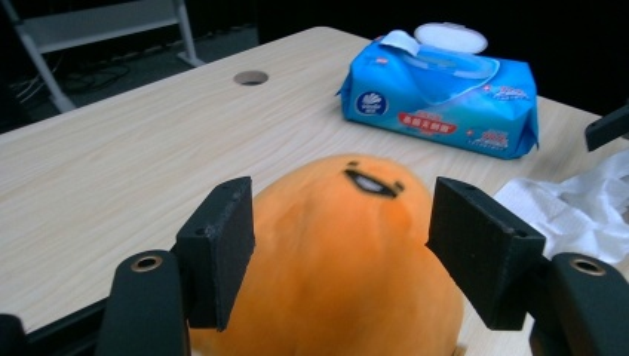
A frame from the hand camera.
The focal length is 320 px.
Measured end to end, the blue wipes pack is approximately 7.4 inches.
The z-distance from the camera to the blue wipes pack is 12.7 inches.
